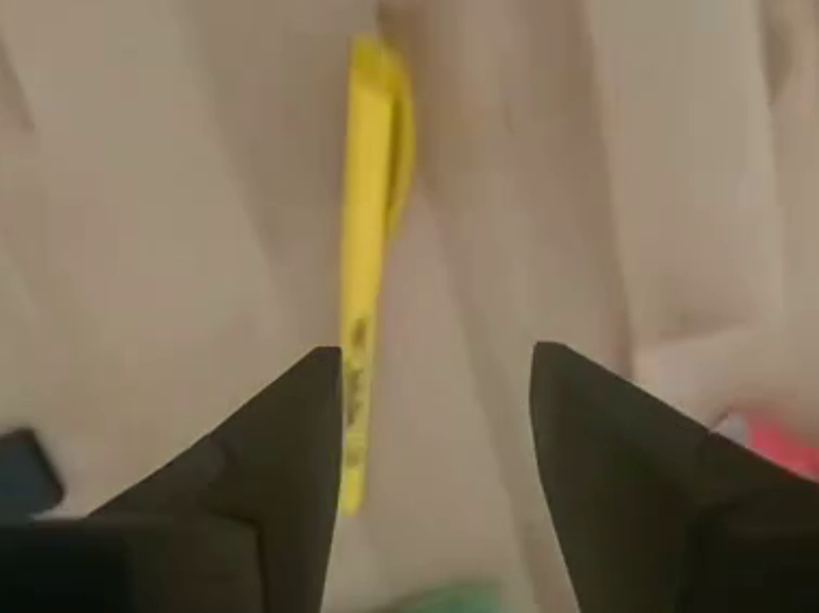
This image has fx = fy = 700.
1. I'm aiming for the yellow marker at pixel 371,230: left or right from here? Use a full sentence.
With the gripper as reference, the yellow marker at pixel 371,230 sits to the left.
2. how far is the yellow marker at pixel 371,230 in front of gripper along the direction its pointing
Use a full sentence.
The yellow marker at pixel 371,230 lies ahead of the gripper tips, along the gripper axis, by 7.7 cm.
